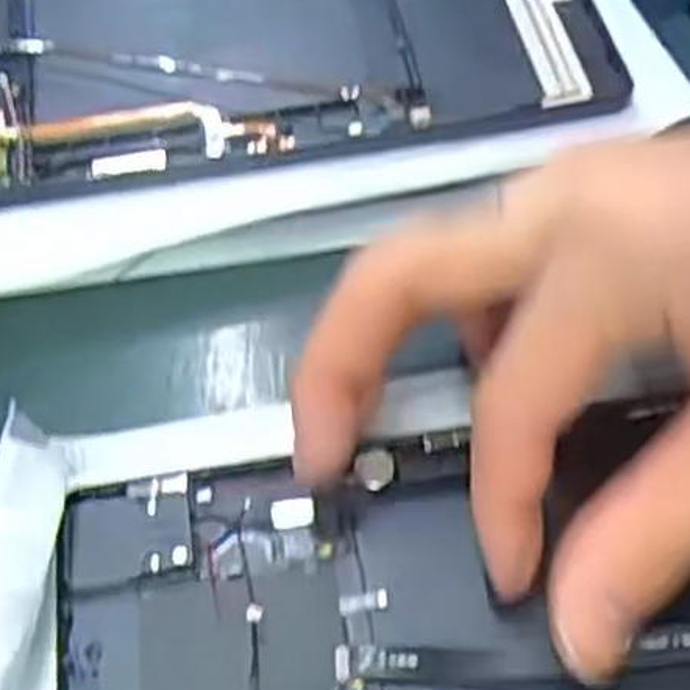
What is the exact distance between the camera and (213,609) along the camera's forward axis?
24.7 cm

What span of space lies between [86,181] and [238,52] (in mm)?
64

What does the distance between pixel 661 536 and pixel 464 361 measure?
86 millimetres

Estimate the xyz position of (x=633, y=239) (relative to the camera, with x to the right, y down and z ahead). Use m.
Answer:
(0.051, -0.019, 0.196)

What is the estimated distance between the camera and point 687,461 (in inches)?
8.10

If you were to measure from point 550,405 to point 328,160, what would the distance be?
114 millimetres

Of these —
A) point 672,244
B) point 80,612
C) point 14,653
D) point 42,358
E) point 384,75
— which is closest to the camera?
point 672,244

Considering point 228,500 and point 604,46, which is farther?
point 604,46

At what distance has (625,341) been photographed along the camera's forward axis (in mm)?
206

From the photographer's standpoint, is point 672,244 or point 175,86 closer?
point 672,244

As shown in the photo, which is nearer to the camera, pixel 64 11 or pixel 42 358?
pixel 42 358

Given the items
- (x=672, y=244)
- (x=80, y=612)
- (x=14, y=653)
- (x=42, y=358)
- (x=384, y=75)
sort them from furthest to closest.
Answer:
1. (x=384, y=75)
2. (x=42, y=358)
3. (x=80, y=612)
4. (x=14, y=653)
5. (x=672, y=244)

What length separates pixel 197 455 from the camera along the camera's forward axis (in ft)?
0.883

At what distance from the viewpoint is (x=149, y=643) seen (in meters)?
0.243

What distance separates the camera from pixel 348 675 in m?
0.234

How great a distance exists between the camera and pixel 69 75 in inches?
12.78

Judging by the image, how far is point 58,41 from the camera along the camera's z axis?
1.099 feet

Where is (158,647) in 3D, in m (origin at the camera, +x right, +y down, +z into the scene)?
(-0.041, 0.066, 0.243)

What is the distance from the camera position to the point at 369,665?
0.233 meters

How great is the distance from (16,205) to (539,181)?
144 millimetres

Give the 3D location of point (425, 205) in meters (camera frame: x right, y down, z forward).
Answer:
(0.022, -0.038, 0.300)

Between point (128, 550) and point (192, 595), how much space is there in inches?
0.71

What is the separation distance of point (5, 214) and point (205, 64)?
75mm
